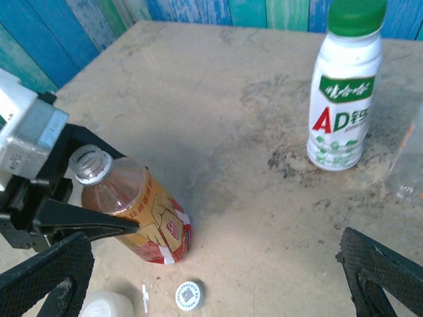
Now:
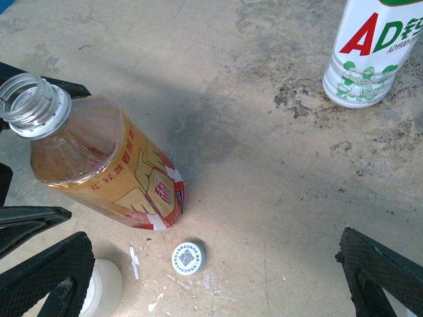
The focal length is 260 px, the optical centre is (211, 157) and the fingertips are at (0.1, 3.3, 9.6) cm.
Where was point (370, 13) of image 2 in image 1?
[324, 107]
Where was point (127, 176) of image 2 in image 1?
[146, 213]
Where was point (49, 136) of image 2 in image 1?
[97, 183]
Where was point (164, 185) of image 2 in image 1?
[174, 224]
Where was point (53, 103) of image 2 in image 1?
[103, 162]
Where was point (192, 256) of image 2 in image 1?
[192, 293]
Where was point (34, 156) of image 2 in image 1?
[84, 197]
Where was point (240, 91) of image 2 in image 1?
[241, 155]
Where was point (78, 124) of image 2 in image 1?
[115, 177]
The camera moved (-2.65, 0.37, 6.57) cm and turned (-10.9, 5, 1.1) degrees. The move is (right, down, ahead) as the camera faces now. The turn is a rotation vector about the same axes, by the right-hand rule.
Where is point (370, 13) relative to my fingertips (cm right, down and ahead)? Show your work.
Match in image 1: (324, 107)
Lens distortion: small
Without the rotation = (324, 107) rotated by (10.9, -5, -1.1) degrees = (302, 54)
Parallax in x = 302 - 370 = -68 px
Pixels from centre = 302 - 211 = 91 px
Depth = (focal length * move right - pixels from centre * move ahead) / parallax = (260 * (-2.65) - 91 * 6.57) / (-68) = (-689 - 597.87) / (-68) = -1286.87 / (-68) = 18.9 cm
Right of the camera ≈ 11.7 cm
Down from the camera ≈ -10.5 cm
From the fingertips = (right, down, depth) - fingertips = (11.7, -10.5, 18.9) - (0.1, 3.3, 9.6) = (11.6, -13.8, 9.3) cm
Between the fingers? no
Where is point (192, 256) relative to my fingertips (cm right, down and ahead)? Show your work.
Match in image 1: (192, 293)
Lens distortion: small, but the point shifts too little to triangulate reliably
Depth by eye ≈ 23.9 cm
Right of the camera = (x - centre x) * depth / focal length = (192 - 211) * 23.9 / 260 = -1.7 cm
Down from the camera = (y - centre y) * depth / focal length = (256 - 157) * 23.9 / 260 = 9.1 cm
From the fingertips = (right, down, depth) - fingertips = (-1.7, 9.1, 23.9) - (0.1, 3.3, 9.6) = (-1.8, 5.8, 14.3) cm
Between the fingers? no
